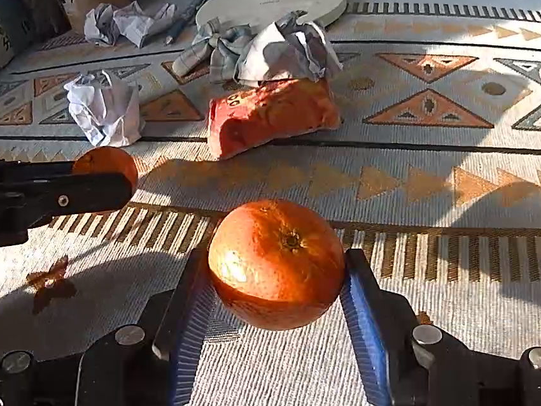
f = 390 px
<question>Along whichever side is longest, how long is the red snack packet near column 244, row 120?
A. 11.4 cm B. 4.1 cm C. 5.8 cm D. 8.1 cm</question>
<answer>D</answer>
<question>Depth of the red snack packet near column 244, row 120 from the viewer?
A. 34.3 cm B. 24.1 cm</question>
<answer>B</answer>
